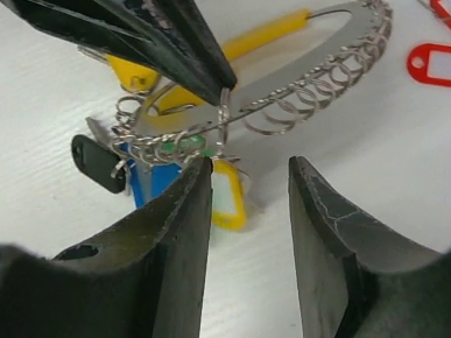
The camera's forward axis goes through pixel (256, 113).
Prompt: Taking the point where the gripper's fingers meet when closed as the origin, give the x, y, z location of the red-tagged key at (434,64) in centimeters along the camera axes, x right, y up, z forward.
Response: (9.7, 4.3, 9.4)

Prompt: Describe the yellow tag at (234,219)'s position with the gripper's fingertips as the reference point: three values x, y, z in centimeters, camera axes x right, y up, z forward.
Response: (-0.9, -3.5, 7.3)

